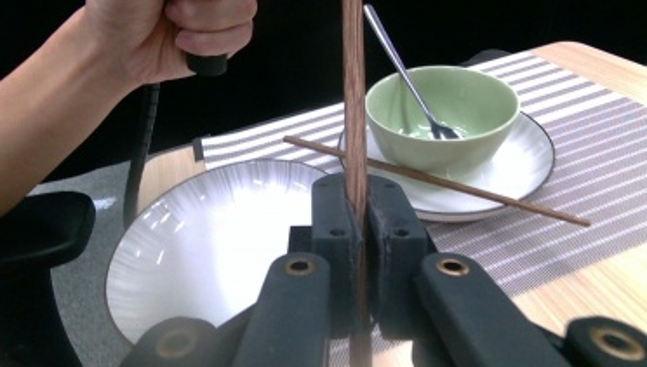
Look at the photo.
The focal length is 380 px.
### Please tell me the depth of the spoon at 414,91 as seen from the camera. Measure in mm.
about 347 mm

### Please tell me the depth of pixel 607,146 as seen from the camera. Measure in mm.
about 353 mm

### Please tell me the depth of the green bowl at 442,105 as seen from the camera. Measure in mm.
about 361 mm

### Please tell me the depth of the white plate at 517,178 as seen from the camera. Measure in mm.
about 324 mm

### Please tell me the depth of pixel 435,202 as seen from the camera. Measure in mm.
about 315 mm

